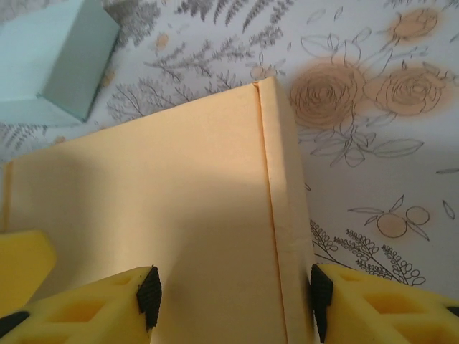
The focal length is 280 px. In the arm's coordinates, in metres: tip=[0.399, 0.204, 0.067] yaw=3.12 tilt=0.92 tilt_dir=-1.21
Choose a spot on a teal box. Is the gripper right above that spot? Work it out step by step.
Teal box: at (58, 64)
Where the gripper would land: (235, 278)
Error right in the picture ≈ -0.157 m
Error up in the picture ≈ 0.164 m
Picture right, in the arm's axes = (cos(yaw), sin(yaw)) = (cos(3.12), sin(3.12)) = (-1.000, 0.022)
Picture up, in the arm's axes = (-sin(yaw), cos(yaw)) = (-0.022, -1.000)
Move = error right × picture right + error up × picture up = -0.157 × (-1.000, 0.022) + 0.164 × (-0.022, -1.000) = (0.153, -0.167) m
Goal = tip + move = (0.399, 0.204) + (0.153, -0.167) = (0.552, 0.037) m
Length of the move = √(0.153² + (-0.167)²) = 0.226 m
Lined up (within 0.02 m)? 0.226 ≥ 0.02, so no
